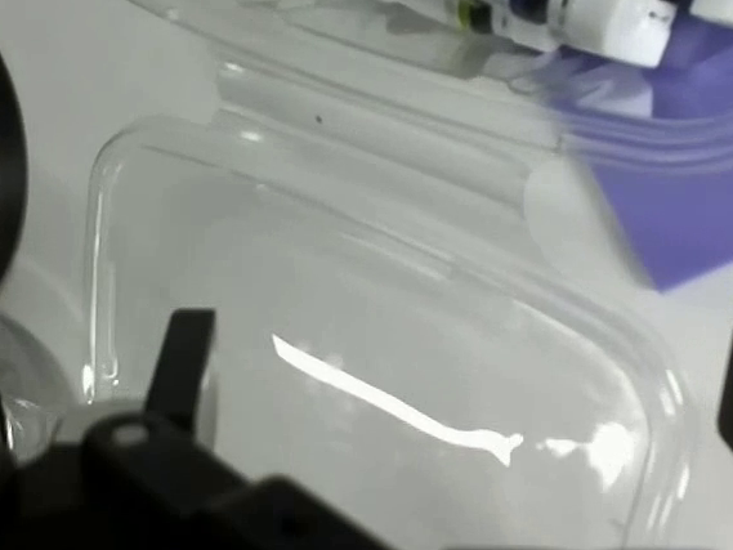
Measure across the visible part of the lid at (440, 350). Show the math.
True span ≈ 19.8 cm
Edge pixels: (93, 180), (682, 469)
Span in the image = √((682 - 93)² + (469 - 180)²) = 656 px
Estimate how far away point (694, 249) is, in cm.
21.9
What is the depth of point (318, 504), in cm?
9.6
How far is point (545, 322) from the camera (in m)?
0.241
